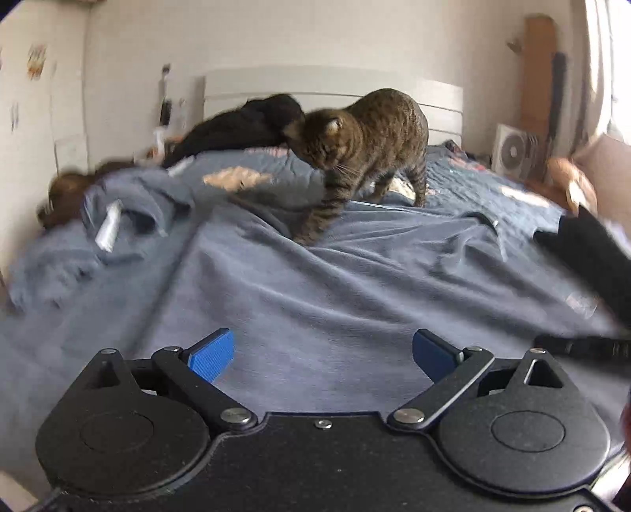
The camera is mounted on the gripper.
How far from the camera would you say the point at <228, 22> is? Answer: 1.35 m
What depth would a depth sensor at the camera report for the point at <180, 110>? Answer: 1.61 m
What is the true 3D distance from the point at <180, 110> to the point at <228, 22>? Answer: 0.68 m
